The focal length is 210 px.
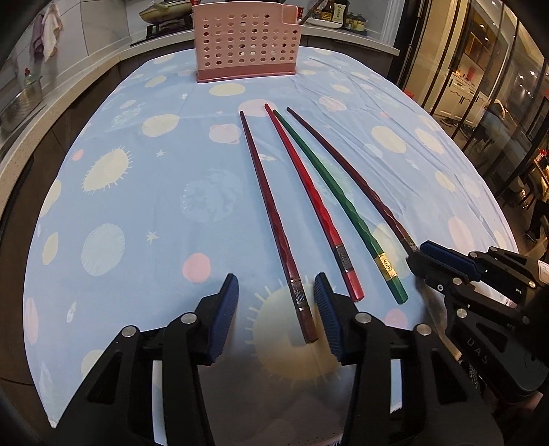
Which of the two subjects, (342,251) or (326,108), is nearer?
(342,251)

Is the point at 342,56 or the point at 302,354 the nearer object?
the point at 302,354

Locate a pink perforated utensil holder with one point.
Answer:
(245, 41)

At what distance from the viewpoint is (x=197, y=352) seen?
6.3 cm

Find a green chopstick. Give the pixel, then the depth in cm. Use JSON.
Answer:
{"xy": [343, 205], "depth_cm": 16.0}

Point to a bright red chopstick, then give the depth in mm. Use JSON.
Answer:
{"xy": [315, 199], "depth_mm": 158}

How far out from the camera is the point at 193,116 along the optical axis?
0.215 metres

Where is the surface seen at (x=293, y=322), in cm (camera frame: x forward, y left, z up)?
(11.3, -1.1, -5.8)

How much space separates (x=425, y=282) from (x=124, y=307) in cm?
20.9

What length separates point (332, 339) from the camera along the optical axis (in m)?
0.075

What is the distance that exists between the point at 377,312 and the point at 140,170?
227 millimetres

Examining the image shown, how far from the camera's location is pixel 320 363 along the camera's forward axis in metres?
0.100

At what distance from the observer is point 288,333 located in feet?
0.359

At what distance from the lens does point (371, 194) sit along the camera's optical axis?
0.554ft

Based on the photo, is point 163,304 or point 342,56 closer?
point 163,304

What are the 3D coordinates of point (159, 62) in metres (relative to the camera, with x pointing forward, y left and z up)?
(0.363, 0.297, 0.412)

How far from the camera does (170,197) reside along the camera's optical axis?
0.498ft

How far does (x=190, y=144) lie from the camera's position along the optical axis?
0.186m

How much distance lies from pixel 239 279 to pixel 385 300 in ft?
0.324

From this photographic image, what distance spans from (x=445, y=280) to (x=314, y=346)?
0.096 metres
